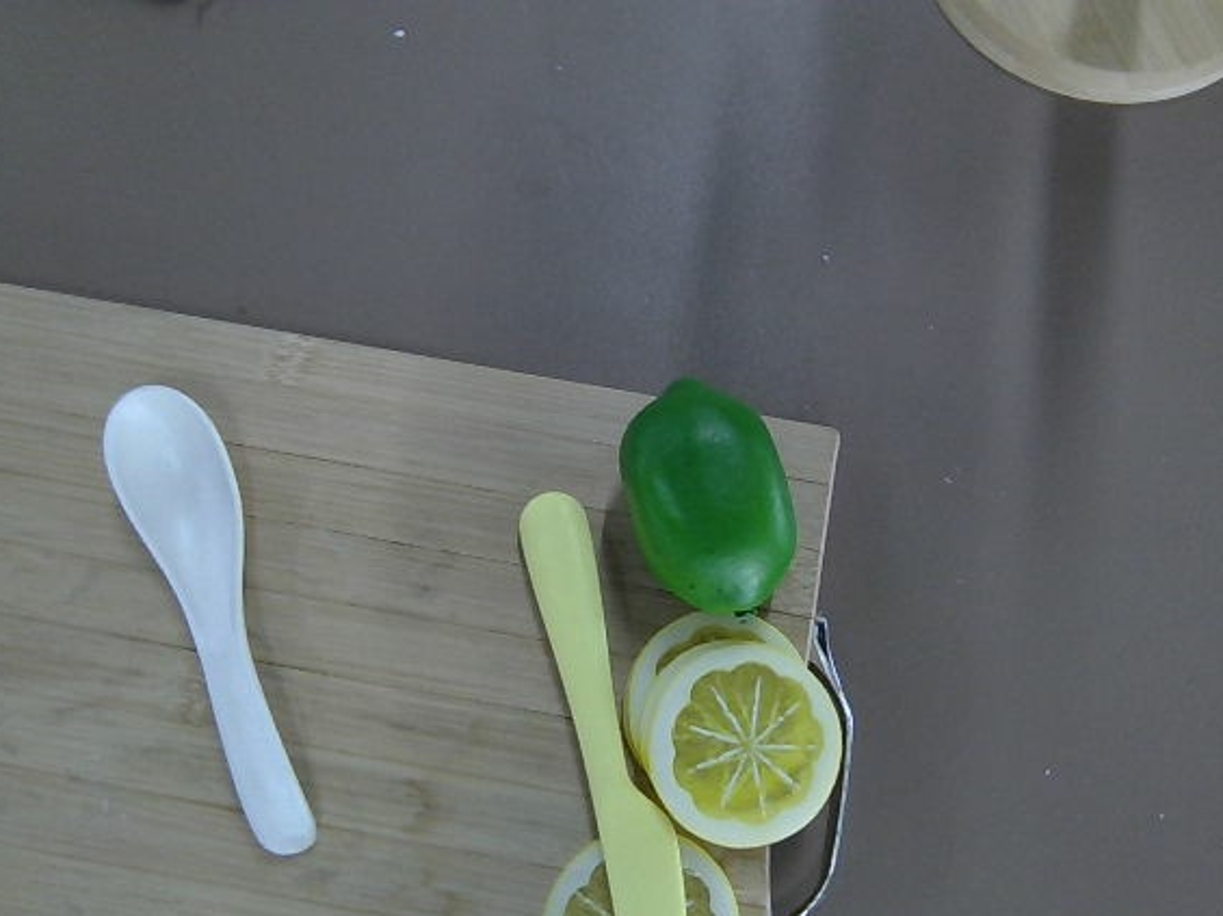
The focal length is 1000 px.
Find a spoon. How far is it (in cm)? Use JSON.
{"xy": [172, 475], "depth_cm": 31.5}
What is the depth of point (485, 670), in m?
0.320
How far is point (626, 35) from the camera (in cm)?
38.0
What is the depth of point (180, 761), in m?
0.313
